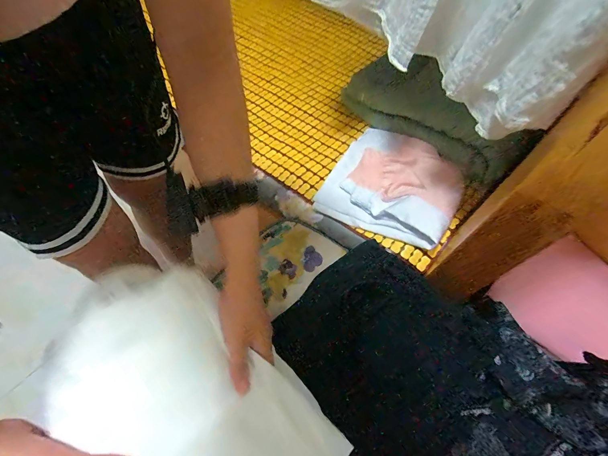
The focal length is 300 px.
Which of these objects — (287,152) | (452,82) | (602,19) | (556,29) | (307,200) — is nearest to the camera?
(602,19)

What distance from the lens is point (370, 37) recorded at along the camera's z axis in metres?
0.97

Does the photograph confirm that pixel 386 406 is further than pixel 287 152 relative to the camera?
No

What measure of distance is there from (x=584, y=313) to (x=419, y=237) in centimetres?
47.5

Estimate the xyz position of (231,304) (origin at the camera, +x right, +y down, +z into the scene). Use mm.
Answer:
(-80, 84, 328)

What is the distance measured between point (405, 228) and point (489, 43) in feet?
0.95

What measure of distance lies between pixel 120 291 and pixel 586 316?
0.90 m

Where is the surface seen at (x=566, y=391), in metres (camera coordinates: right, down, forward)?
(0.328, 0.204, 0.372)

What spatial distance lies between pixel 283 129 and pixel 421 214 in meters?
0.41

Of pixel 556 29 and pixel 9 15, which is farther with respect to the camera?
pixel 556 29

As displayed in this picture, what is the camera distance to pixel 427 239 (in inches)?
20.46

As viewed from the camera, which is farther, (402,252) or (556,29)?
(402,252)

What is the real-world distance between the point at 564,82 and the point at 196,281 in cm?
42.5

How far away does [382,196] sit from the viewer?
0.59m

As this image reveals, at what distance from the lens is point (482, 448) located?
377 millimetres

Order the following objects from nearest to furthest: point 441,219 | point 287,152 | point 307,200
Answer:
point 441,219 → point 307,200 → point 287,152

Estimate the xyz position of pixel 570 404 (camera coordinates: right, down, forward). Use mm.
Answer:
(324, 215, 362)

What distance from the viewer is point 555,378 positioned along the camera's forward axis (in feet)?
1.27

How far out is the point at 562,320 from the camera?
708 mm

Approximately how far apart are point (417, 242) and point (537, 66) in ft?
1.00

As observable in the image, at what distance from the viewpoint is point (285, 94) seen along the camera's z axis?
0.84 metres

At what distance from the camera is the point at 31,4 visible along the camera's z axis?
0.27 metres

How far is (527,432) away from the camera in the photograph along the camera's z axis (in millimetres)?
368
